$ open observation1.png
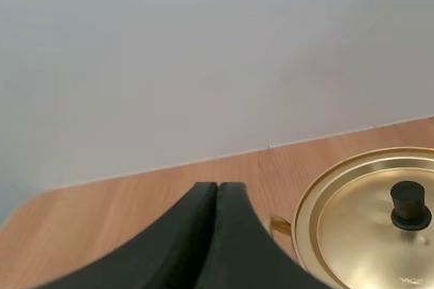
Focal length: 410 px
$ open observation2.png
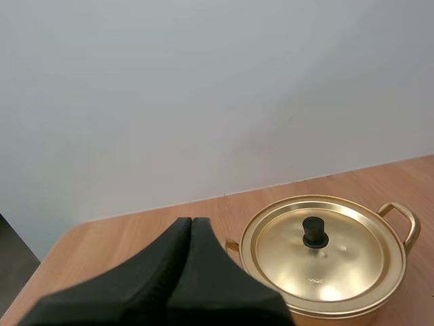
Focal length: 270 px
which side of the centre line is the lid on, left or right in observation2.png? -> right
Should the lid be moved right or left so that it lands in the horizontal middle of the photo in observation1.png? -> left
